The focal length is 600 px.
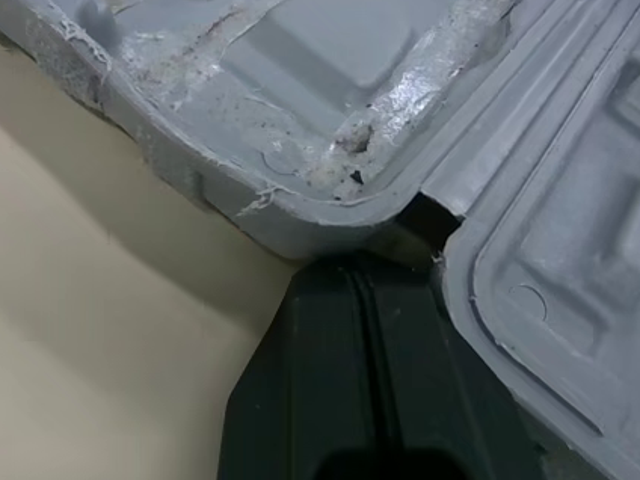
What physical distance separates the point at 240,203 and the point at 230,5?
0.176 ft

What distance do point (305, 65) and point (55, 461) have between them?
81mm

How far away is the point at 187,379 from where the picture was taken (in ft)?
0.298

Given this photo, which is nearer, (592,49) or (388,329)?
(388,329)

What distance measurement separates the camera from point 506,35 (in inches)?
4.71

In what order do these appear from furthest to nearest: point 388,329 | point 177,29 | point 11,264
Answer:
1. point 177,29
2. point 11,264
3. point 388,329

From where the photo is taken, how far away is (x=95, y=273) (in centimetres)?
9.5

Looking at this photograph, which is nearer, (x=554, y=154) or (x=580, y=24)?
(x=554, y=154)

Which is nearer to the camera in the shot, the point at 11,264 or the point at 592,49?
the point at 11,264

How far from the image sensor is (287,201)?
82 millimetres

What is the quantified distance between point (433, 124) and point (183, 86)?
0.150 ft

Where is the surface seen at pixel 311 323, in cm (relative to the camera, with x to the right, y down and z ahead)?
(-0.1, 1.0, 7.4)

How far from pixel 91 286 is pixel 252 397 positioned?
0.126ft

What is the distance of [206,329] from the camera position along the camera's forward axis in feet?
0.311

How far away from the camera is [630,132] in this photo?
0.411ft

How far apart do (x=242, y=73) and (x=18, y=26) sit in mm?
39

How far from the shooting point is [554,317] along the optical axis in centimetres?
10.1

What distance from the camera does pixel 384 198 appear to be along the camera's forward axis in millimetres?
86

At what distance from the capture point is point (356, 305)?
0.257ft

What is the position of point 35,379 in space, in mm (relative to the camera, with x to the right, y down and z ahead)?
(-42, 20, 86)

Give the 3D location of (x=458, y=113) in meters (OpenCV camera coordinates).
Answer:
(0.023, -0.022, 0.101)

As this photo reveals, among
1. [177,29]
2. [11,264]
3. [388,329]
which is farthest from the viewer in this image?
[177,29]
